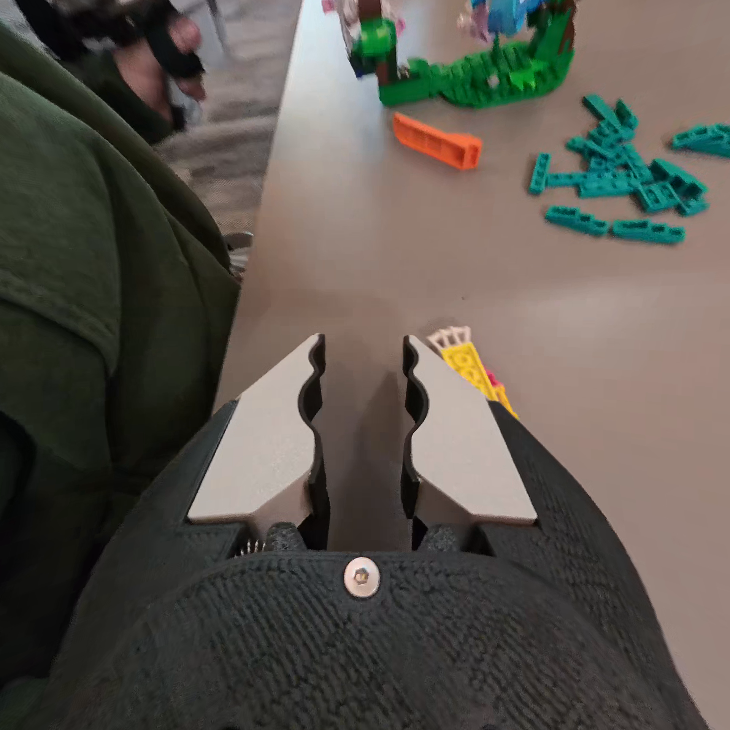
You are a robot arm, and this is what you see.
Checking: how far is pixel (x=686, y=231) from my camera right now? Use centimetres. Use a full sentence.
Answer:
In camera coordinates, pixel (x=686, y=231) has a depth of 16.9cm.
Tell me the distance from the viewpoint to pixel (x=633, y=302). Use centimetres. Use a full sentence.
Answer:
From the lens, pixel (x=633, y=302) is about 15.9cm away.
At what distance from the camera does pixel (x=700, y=184) appear? Use centimetres. Use a full sentence.
Answer:
Pixel (x=700, y=184) lies at roughly 16.9cm from the camera.
